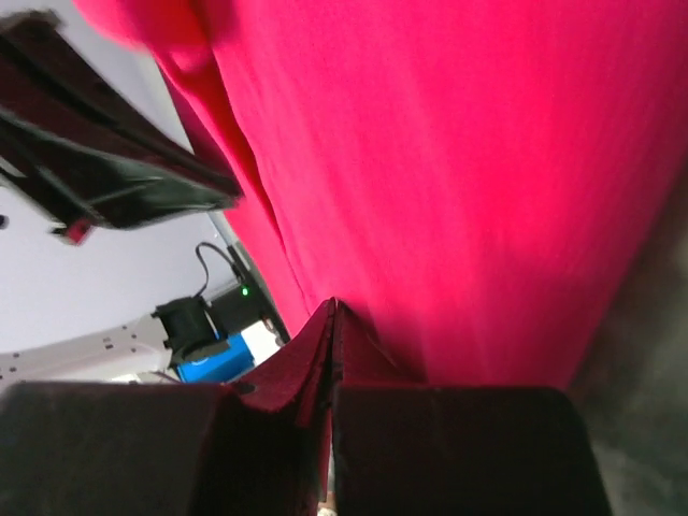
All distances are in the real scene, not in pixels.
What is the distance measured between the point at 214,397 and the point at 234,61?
139mm

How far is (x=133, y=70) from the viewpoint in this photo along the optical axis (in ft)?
2.030

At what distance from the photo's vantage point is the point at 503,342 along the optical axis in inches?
3.52

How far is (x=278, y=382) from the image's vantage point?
0.253 feet

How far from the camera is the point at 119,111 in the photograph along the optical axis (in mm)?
208

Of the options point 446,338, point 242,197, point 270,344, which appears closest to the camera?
point 446,338

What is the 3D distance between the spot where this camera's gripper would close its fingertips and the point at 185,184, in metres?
0.113

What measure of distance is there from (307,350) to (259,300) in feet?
1.739

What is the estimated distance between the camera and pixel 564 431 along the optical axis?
3.1 cm

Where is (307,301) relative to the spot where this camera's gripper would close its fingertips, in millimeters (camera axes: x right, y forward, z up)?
(-16, 50, -3)

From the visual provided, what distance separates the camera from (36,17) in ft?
0.632

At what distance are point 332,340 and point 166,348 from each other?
0.500m

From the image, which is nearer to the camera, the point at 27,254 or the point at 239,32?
the point at 239,32

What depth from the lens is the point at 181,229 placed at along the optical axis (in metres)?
0.837

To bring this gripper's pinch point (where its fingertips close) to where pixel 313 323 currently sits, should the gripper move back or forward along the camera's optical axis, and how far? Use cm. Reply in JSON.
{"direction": "back", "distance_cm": 3.2}

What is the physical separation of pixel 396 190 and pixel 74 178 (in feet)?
0.646

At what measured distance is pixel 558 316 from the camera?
0.077m

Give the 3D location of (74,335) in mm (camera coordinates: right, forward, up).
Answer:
(-548, 824, -158)

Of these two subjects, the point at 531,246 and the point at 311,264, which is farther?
the point at 311,264

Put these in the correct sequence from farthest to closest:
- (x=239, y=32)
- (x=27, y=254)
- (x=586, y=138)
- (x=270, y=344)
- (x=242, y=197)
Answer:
(x=27, y=254) → (x=270, y=344) → (x=242, y=197) → (x=239, y=32) → (x=586, y=138)

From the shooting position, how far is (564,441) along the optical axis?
31 millimetres

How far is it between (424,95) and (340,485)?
67mm

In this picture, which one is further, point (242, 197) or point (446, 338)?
point (242, 197)

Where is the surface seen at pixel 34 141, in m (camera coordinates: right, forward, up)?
(-0.154, 0.202, 0.055)

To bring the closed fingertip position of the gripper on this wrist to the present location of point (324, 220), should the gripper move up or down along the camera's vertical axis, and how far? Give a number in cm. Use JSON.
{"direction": "up", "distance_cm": 3.0}

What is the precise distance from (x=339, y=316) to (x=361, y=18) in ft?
0.252

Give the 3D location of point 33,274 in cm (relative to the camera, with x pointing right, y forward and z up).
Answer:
(-55.6, 72.8, -3.3)
